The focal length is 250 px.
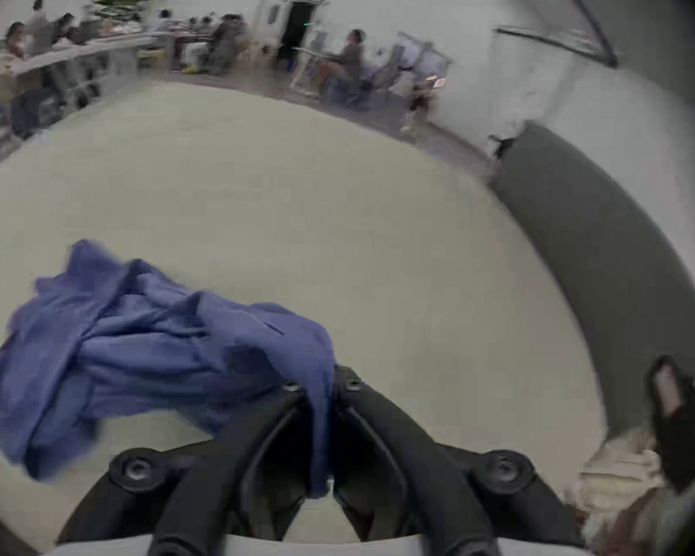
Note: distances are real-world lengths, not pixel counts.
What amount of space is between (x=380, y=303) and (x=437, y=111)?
7611 millimetres

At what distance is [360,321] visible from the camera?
0.337 metres

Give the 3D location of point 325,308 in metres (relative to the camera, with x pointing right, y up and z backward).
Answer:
(-0.028, -0.041, -0.326)

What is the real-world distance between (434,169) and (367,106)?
13.236 feet

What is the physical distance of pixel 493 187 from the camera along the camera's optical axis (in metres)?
1.231

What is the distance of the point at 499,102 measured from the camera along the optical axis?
538.1 centimetres

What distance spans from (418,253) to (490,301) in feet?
0.664

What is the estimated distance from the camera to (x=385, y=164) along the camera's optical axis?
2.510 feet

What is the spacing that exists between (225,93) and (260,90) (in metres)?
2.885

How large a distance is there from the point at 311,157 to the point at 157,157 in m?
0.374

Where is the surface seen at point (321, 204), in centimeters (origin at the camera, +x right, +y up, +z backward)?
(-4.9, 14.3, -46.9)

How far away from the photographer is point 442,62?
464.1cm

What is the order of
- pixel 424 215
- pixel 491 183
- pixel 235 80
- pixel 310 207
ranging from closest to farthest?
pixel 310 207
pixel 424 215
pixel 491 183
pixel 235 80

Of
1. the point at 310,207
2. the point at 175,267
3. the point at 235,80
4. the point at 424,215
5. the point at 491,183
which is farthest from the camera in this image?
the point at 235,80

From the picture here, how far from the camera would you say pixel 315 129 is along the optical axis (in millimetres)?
764

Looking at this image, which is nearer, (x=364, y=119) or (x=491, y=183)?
(x=491, y=183)

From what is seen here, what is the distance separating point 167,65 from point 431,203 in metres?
4.948

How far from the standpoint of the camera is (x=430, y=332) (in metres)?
0.375

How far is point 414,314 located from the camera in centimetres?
38.5

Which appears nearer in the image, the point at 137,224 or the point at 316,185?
the point at 137,224

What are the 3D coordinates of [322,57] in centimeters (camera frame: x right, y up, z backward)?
(-28.1, 331.6, -276.9)

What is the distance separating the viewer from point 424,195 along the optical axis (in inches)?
28.20

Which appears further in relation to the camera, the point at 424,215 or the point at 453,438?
the point at 424,215
